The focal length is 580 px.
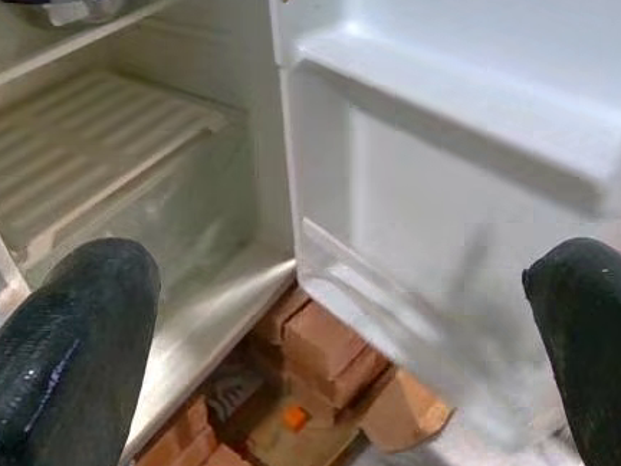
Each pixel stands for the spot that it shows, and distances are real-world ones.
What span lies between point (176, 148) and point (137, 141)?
4.6 centimetres

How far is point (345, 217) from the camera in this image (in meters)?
0.701

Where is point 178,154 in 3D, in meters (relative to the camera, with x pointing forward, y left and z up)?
(0.702, 0.159, 0.094)

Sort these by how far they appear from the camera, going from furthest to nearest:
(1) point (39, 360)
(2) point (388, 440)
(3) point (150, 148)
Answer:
(2) point (388, 440) > (3) point (150, 148) > (1) point (39, 360)

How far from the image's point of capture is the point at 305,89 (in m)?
0.582

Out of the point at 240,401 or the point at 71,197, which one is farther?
the point at 240,401

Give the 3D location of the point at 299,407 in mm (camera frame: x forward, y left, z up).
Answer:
(942, 18, -285)

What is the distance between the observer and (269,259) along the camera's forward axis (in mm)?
829

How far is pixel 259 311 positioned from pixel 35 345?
704 millimetres

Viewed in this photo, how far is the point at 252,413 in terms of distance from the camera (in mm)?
953

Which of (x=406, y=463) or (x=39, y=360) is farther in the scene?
(x=406, y=463)

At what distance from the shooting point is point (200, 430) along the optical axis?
80.6 centimetres

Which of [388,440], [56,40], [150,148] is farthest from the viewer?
[388,440]

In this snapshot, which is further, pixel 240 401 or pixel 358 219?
pixel 240 401

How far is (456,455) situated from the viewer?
0.904m

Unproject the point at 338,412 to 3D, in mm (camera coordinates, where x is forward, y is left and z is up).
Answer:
(922, -44, -286)

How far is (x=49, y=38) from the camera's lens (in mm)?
554

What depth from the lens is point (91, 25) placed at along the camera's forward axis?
0.584m

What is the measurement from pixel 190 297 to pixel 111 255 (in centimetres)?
71.9

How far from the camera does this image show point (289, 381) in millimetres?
932

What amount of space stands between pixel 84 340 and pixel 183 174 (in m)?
0.664

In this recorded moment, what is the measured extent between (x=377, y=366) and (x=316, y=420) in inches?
5.17

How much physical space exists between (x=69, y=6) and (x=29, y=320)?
1.826 ft
